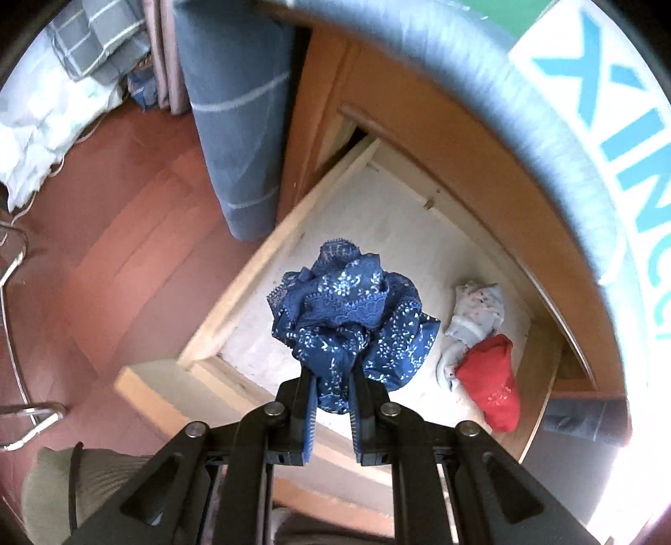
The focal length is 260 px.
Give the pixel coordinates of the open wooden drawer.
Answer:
(235,289)

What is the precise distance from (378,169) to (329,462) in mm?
328

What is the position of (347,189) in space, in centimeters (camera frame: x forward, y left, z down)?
(27.3, -1.7, -11.0)

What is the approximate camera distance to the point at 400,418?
6.6cm

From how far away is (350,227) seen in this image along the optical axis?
0.265m

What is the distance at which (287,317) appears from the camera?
110mm

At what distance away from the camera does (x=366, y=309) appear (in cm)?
10.4

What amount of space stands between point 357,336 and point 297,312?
0.027 m

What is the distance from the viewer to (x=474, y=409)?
0.267 metres

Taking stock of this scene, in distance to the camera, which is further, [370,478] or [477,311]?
[477,311]

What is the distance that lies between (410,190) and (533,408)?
0.356 m

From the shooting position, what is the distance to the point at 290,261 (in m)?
0.247

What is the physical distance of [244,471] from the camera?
0.046 meters

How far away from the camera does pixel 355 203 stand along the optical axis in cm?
27.1

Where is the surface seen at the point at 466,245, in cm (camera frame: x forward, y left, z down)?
(30.2, -17.7, -5.5)

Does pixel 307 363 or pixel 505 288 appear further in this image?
pixel 505 288

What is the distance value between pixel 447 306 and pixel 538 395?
0.715ft

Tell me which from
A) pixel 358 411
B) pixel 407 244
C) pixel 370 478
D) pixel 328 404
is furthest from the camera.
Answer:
pixel 407 244
